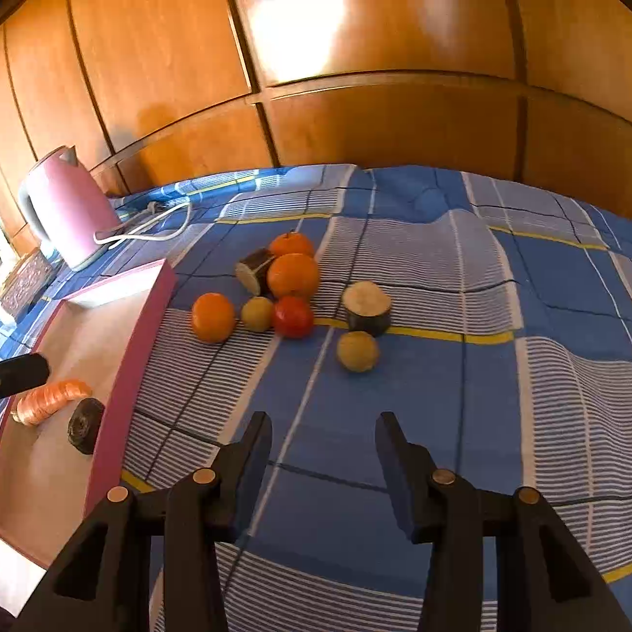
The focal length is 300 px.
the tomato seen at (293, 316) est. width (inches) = 1.1
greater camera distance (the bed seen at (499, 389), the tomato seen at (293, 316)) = tomato
